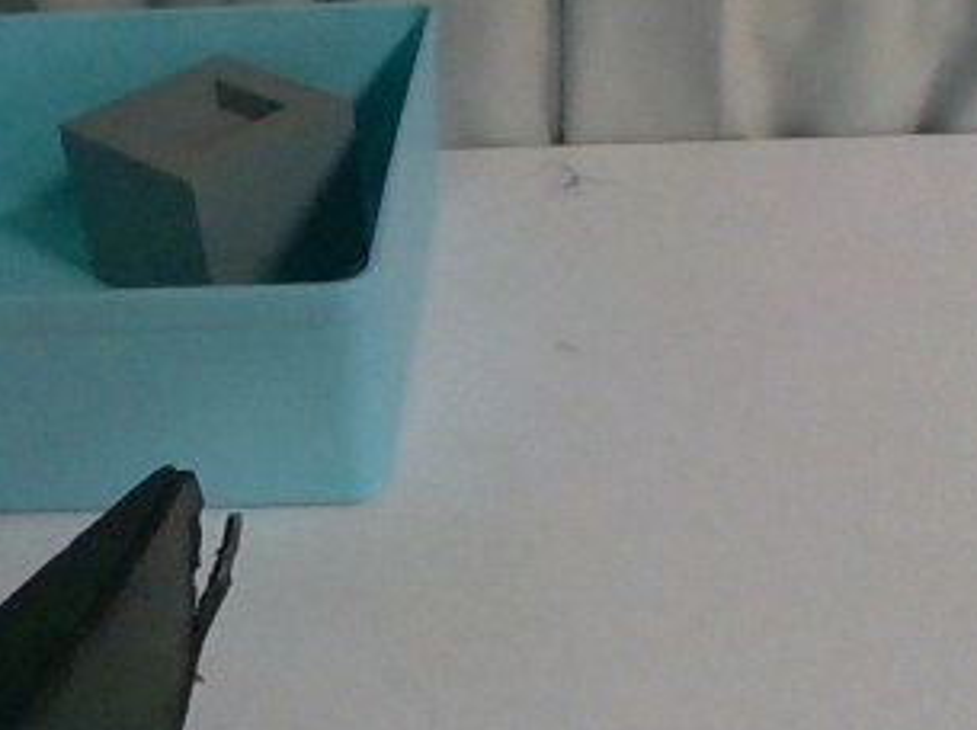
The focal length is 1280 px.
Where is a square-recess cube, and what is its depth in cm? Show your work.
Location: (209, 174)
Edge pixels: (73, 177), (342, 166)
Size in pixels = √((342 - 73)² + (177 - 166)²) = 269 px
Actual size ≈ 11.4 cm
Depth = focal length × actual size / size in pixels = 1280 × 11.4 / 269 = 54.2 cm
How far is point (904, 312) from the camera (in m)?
0.560
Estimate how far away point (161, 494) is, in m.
0.093
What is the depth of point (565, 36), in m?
0.672
